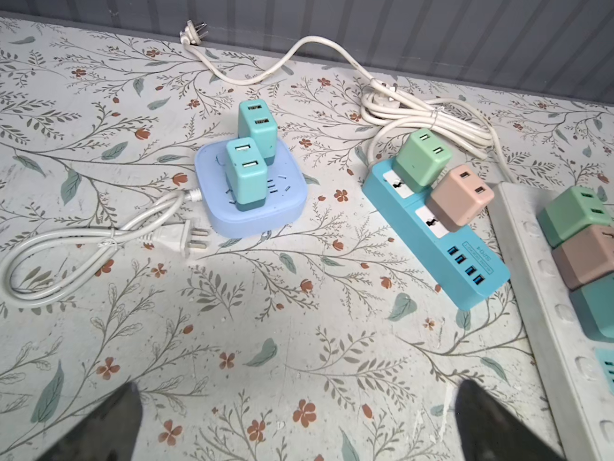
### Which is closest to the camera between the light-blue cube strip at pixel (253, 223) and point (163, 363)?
From the camera's viewpoint, the closer of the light-blue cube strip at pixel (253, 223) and point (163, 363) is point (163, 363).

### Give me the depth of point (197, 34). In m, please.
In camera coordinates, point (197, 34) has a depth of 0.450 m.

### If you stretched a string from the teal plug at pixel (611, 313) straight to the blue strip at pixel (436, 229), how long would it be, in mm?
The vector from the teal plug at pixel (611, 313) to the blue strip at pixel (436, 229) has a length of 141 mm.

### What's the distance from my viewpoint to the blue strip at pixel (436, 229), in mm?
The blue strip at pixel (436, 229) sits 310 mm from the camera.

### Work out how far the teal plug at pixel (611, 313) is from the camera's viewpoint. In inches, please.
The teal plug at pixel (611, 313) lies at roughly 10.3 in from the camera.

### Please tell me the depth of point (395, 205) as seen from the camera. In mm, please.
From where the picture was taken, point (395, 205) is about 325 mm away.

